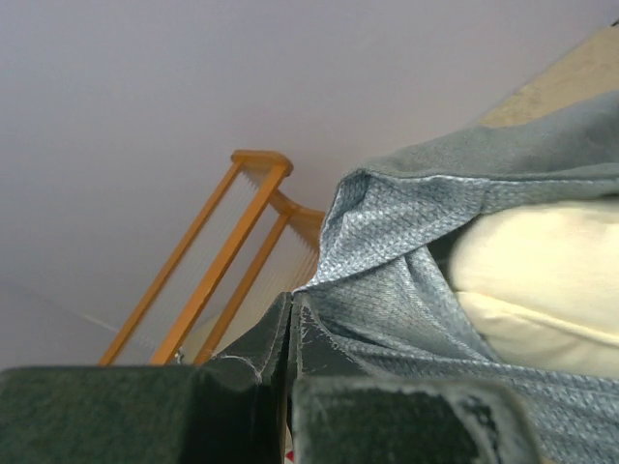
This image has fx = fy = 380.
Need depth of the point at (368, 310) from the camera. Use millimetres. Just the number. 153
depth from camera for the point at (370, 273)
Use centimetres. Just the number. 15.4
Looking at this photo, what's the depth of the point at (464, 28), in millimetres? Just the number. 640
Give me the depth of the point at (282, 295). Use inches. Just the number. 5.4
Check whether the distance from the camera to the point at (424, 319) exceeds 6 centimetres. yes
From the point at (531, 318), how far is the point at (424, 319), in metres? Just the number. 0.039
